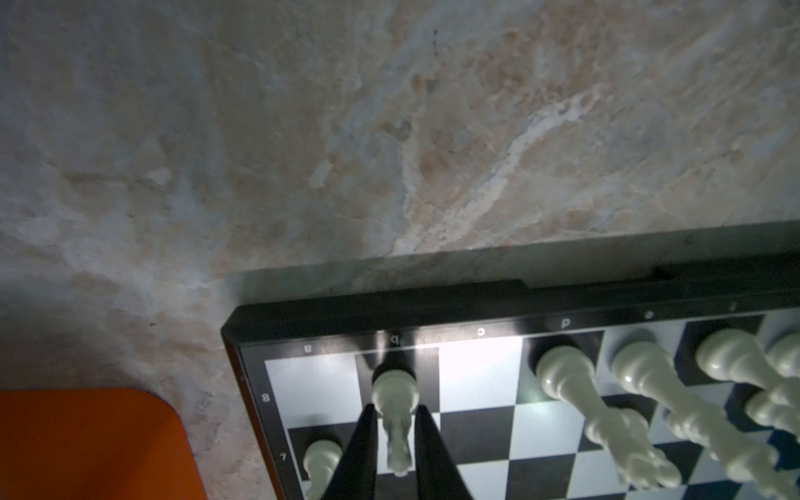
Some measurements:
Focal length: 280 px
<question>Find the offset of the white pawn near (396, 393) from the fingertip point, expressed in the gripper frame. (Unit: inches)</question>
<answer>Estimate: 0.1 in right, 0.1 in up and 0.3 in forward.</answer>
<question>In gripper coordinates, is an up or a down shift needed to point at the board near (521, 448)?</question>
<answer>In the gripper's own frame, the vertical direction toward the board near (521, 448) is down.</answer>
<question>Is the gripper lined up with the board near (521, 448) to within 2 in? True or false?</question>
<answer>False.</answer>
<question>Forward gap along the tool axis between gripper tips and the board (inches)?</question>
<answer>Still 0.6 in.</answer>
